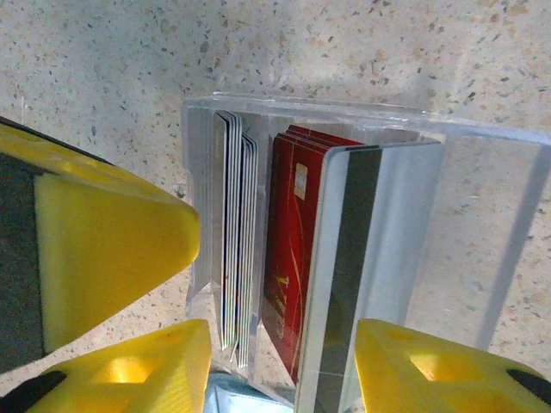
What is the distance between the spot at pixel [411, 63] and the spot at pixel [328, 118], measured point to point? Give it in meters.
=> 0.037 meters
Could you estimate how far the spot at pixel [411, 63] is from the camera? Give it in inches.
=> Looks like 4.9 inches.
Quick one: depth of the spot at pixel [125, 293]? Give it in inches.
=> Around 2.9 inches.
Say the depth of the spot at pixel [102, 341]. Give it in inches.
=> It's 9.6 inches away.
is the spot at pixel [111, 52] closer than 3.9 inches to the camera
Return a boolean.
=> false
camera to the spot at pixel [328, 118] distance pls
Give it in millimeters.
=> I'd say 139 millimeters.
